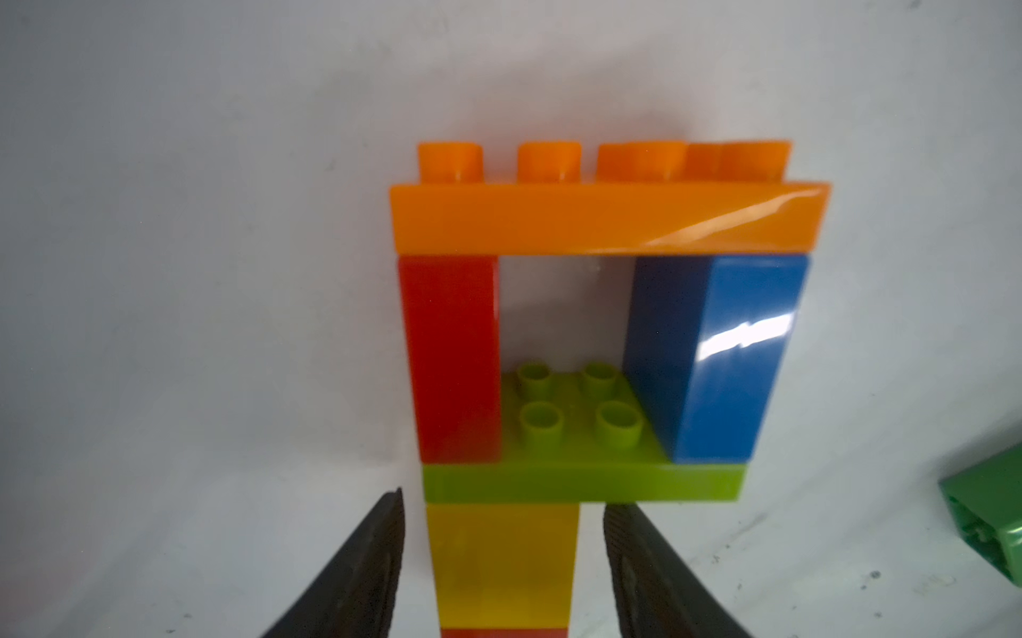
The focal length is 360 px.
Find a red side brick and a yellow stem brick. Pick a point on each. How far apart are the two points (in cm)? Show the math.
Red side brick: at (451, 358), depth: about 6.0 cm
Yellow stem brick: at (500, 557), depth: about 7.7 cm
Gap across the image: about 4.3 cm
Depth gap = 7.7 - 6.0 = 1.7 cm
Straight-line distance = sqrt(gap across the image^2 + depth gap^2) = sqrt(4.3^2 + 1.7^2) = 4.6 cm
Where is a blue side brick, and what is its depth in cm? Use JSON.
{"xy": [730, 358], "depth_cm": 6.1}
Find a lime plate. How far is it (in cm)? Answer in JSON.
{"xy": [580, 483], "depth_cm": 6.9}
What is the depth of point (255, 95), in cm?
7.3
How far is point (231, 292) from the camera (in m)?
0.088
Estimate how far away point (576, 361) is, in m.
0.092
